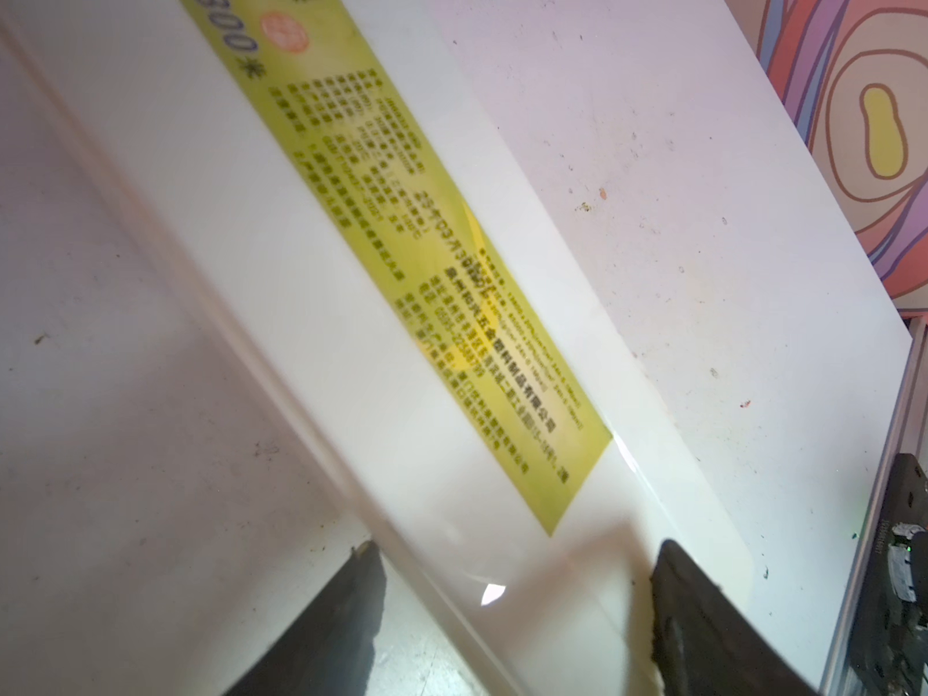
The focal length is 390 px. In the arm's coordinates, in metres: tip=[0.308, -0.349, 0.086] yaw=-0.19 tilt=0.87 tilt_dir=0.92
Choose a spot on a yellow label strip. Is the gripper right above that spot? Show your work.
Yellow label strip: at (423, 265)
Where the gripper would land: (511, 561)
Error right in the image ≈ -0.030 m
Error up in the image ≈ 0.060 m
Image right, in the arm's axes = (cos(yaw), sin(yaw)) = (cos(-0.19), sin(-0.19)) = (0.982, -0.189)
Image up, in the arm's axes = (-sin(yaw), cos(yaw)) = (0.189, 0.982)
Move = error right · image right + error up · image up = -0.030 · (0.982, -0.189) + 0.060 · (0.189, 0.982) = (-0.018, 0.065) m
Target = tip + move = (0.308, -0.349) + (-0.018, 0.065) = (0.290, -0.284) m
Distance to move = √((-0.018)² + 0.065²) = 0.067 m
Lined up (within 0.02 m)? 0.067 ≥ 0.02, so no
